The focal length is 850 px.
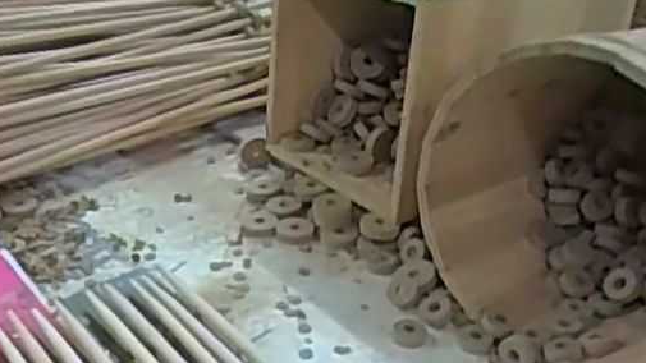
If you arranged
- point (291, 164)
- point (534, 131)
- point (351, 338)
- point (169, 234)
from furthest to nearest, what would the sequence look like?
1. point (291, 164)
2. point (169, 234)
3. point (534, 131)
4. point (351, 338)

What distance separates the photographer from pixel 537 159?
0.726 metres

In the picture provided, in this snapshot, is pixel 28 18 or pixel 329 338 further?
pixel 28 18

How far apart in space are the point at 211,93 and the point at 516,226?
1.310 ft

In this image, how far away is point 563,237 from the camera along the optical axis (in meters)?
0.717

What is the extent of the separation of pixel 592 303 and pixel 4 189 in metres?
0.554

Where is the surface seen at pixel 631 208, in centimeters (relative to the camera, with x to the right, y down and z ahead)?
(24.0, 2.3, 70.1)

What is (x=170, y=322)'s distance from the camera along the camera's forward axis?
2.123 feet

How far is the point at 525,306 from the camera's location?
27.01 inches

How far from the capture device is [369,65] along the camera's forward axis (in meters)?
0.851

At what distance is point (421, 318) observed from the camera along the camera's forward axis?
658 millimetres

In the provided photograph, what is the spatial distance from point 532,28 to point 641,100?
106mm

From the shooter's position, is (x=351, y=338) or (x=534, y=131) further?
(x=534, y=131)

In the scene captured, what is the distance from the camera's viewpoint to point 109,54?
950mm

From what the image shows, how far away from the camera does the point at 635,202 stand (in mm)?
699

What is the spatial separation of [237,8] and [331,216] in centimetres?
37.5

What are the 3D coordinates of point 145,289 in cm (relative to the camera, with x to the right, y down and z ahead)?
(-14.7, 8.9, 69.2)

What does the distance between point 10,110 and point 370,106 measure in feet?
1.162

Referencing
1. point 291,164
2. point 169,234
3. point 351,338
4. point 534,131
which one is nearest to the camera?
point 351,338

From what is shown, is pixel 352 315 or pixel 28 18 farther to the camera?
pixel 28 18

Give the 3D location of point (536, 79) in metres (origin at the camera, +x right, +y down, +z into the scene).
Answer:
(0.162, -0.077, 0.680)

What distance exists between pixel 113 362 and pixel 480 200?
0.314m

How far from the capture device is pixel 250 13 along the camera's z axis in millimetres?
1044
